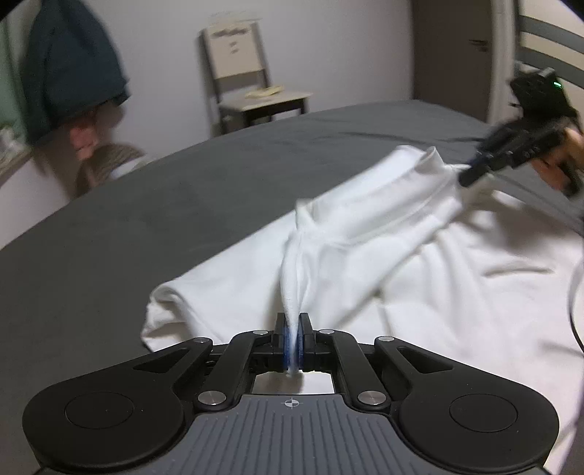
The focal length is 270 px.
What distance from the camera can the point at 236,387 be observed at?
6.7 centimetres

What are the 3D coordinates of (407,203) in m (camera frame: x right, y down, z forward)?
(0.120, -0.053, 0.259)

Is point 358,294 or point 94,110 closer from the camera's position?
point 358,294

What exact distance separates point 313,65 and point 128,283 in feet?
6.25

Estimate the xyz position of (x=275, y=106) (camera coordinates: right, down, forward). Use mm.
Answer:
(-79, -752, 1236)

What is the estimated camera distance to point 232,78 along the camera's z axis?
1.34m

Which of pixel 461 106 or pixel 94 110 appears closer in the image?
pixel 94 110

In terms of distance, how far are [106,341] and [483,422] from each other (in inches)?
11.00

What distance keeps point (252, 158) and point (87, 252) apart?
12.66 inches

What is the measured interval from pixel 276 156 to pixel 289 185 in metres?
0.11

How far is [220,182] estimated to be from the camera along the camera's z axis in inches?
16.27

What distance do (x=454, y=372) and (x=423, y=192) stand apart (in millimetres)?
241

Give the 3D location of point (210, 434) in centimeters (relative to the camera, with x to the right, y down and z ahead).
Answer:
(-1.8, 4.0, 5.0)

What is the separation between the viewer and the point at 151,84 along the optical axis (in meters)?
1.15

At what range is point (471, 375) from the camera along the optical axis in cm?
6.3

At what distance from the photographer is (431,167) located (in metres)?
0.27

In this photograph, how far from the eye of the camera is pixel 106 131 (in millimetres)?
1147

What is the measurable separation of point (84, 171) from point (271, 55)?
1305mm

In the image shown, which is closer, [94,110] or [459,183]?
[459,183]

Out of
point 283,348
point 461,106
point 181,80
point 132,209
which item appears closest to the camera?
point 283,348

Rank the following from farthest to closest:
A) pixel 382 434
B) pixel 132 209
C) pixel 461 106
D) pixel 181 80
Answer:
pixel 461 106, pixel 181 80, pixel 132 209, pixel 382 434

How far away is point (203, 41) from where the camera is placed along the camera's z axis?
3.777 feet

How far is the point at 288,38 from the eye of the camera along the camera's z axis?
1.37 meters
